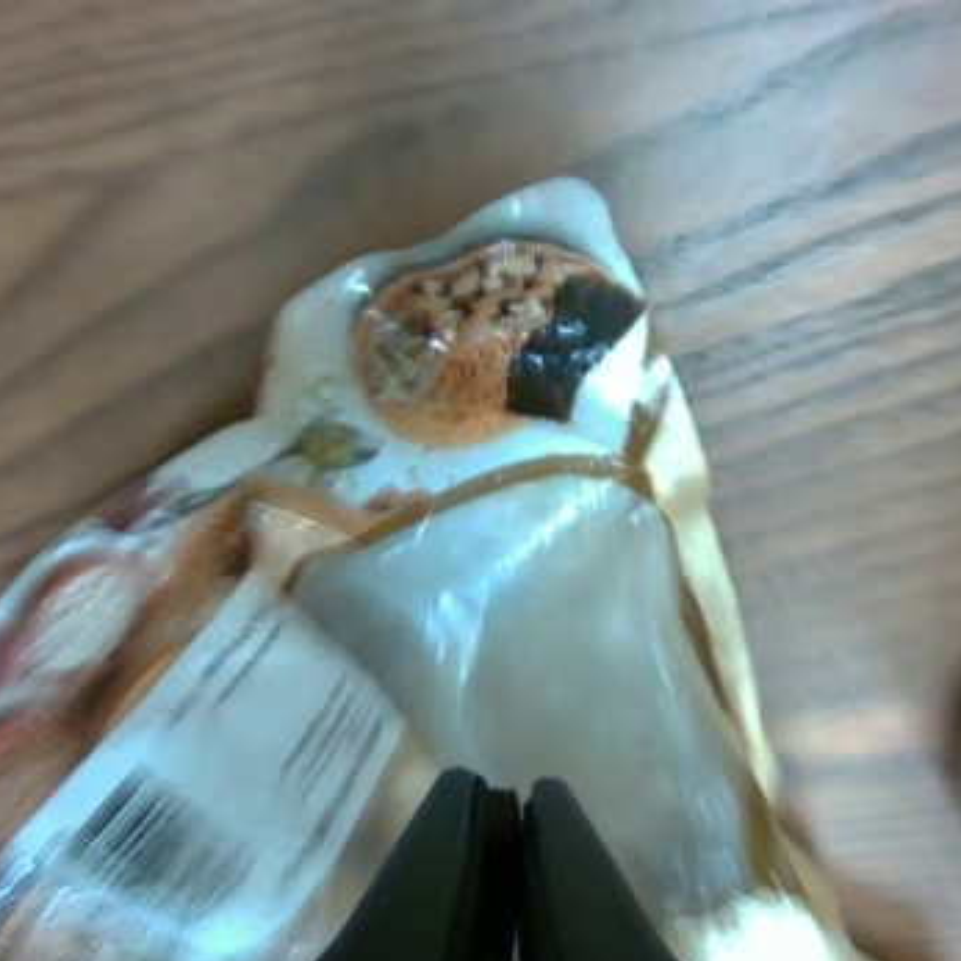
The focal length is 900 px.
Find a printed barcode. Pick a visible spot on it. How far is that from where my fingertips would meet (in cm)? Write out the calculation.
Where the fingertips would meet: at (496, 819), depth ≈ 9.5 cm
Printed barcode: at (148, 846), depth ≈ 12.6 cm
Forward = object depth - fingertip depth = 12.6 - 9.5 = 3.1 cm
Right of the fingertips ≈ -4.9 cm
Down from the fingertips ≈ 1.5 cm
Straight-line distance = sqrt(forward^2 + right^2 + down^2) = sqrt(3.1^2 + (-4.9)^2 + 1.5^2) = 6.0 cm
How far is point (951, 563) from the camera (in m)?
0.163
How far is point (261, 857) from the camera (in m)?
0.134
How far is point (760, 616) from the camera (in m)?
0.168
